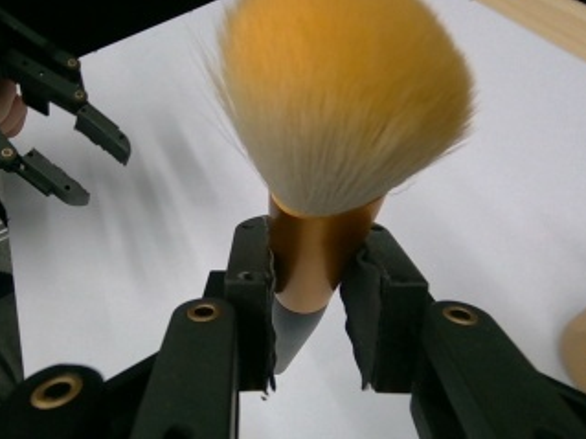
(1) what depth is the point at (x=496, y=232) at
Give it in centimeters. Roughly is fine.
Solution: 28 centimeters
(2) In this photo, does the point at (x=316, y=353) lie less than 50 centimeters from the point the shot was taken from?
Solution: Yes
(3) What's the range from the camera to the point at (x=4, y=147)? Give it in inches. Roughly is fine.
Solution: 9 inches
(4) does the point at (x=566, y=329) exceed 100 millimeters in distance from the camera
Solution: Yes
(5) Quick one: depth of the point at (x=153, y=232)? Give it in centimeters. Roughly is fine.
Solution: 31 centimeters
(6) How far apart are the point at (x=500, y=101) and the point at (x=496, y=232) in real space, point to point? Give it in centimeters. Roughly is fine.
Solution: 12 centimeters
